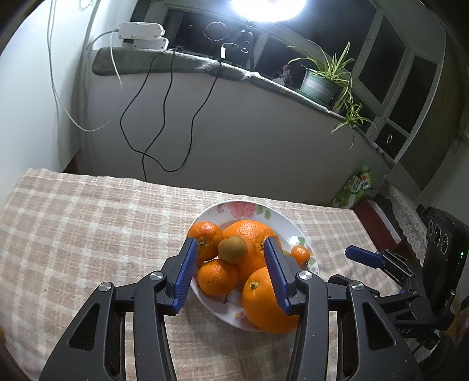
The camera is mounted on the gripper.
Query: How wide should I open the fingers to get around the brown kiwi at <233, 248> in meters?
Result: about 0.026 m
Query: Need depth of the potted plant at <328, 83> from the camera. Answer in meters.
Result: about 0.486 m
